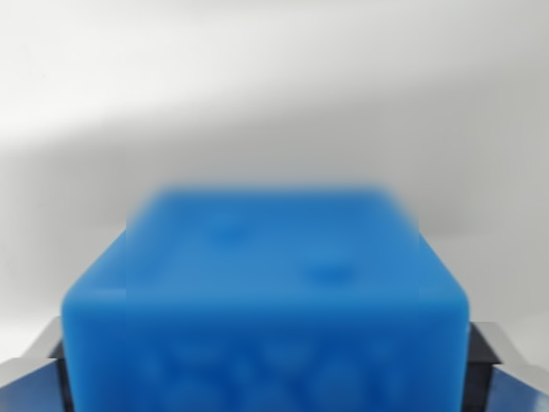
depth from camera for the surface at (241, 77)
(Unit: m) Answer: 0.103 meters
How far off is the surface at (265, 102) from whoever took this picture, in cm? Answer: 10.5 centimeters
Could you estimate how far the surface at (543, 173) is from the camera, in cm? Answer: 10.7 centimeters
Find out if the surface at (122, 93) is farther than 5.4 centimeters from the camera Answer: Yes
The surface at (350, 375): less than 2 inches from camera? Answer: No
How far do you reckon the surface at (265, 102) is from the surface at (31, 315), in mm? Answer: 80 millimeters
